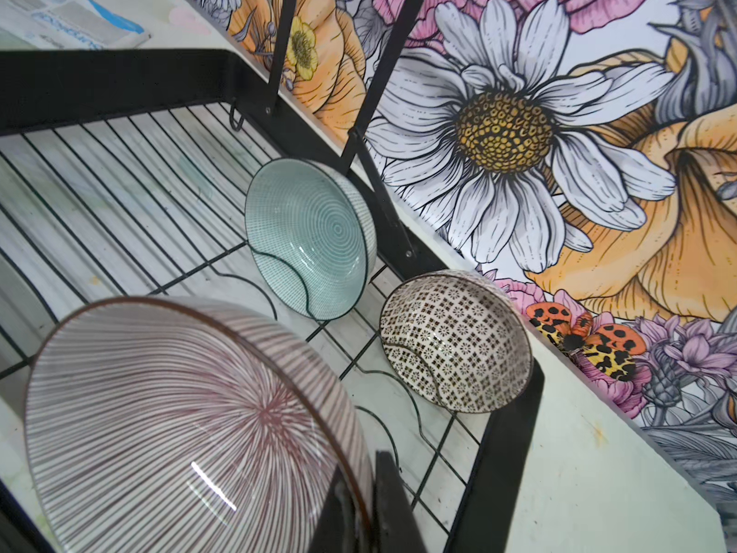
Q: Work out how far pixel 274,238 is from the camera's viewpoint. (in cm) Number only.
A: 25.5
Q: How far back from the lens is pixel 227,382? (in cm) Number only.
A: 12.7
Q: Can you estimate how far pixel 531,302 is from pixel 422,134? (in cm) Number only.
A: 26.0
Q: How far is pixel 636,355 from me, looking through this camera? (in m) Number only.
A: 0.393
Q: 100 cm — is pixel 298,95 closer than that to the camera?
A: Yes
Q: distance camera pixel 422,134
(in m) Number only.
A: 0.403
